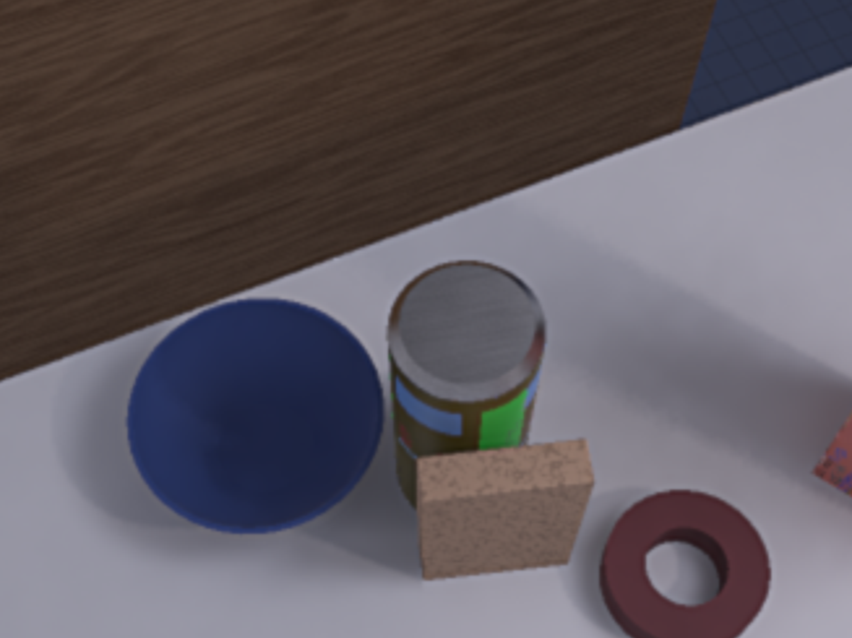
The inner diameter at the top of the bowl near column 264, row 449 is 0.100m.
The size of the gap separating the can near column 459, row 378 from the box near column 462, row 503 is 0.004m.
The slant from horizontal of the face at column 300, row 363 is 49 deg.
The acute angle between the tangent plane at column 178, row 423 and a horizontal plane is 49 deg.
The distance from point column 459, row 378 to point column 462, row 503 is 0.052m.
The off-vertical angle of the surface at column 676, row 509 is 90 deg.
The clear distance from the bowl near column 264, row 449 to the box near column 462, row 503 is 0.026m.
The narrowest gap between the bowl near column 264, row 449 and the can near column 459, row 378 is 0.005m.
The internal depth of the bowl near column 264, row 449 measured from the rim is 0.037m.
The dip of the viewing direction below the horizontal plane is 62 deg.
